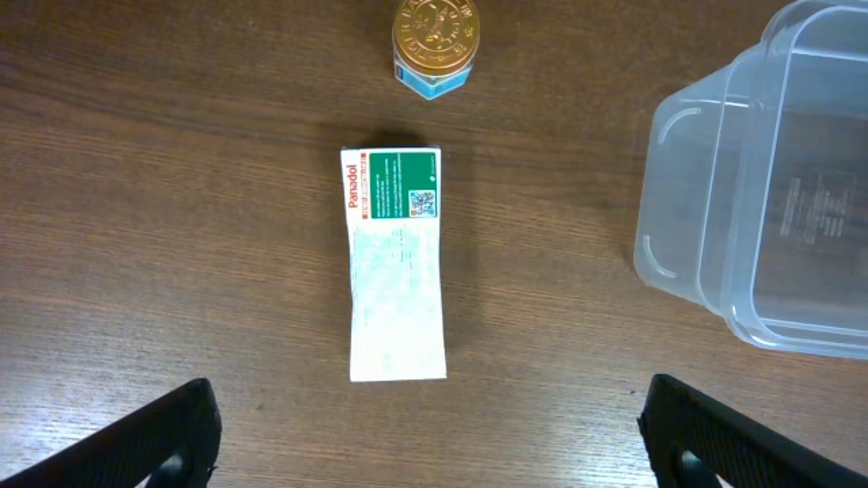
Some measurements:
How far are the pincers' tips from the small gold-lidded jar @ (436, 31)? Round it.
About 17 centimeters.

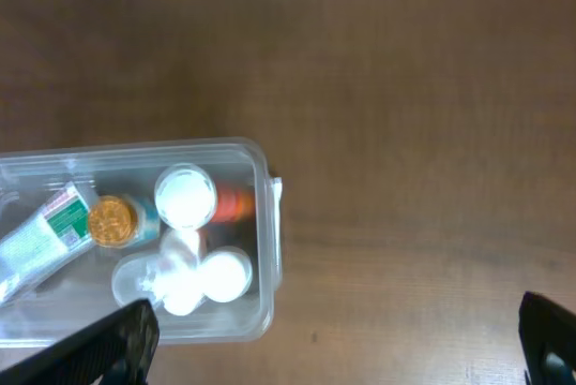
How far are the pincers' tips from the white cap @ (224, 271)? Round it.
About 14 centimeters.

